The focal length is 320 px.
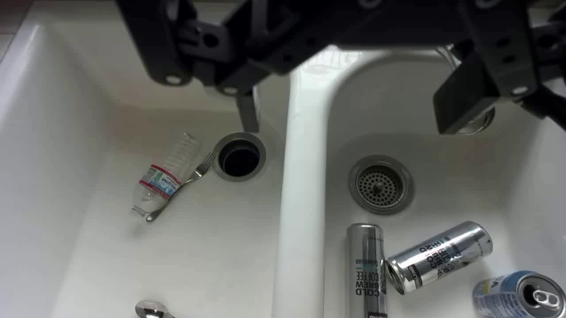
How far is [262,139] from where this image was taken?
480mm

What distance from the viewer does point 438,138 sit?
1.539ft

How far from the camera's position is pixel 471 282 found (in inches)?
15.67

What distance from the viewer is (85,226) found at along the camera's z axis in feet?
1.450

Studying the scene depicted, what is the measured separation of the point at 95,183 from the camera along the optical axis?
18.24 inches

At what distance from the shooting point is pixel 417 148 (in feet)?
1.530

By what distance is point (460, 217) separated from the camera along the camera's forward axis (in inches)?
16.88

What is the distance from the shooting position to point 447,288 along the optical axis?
39.7 centimetres
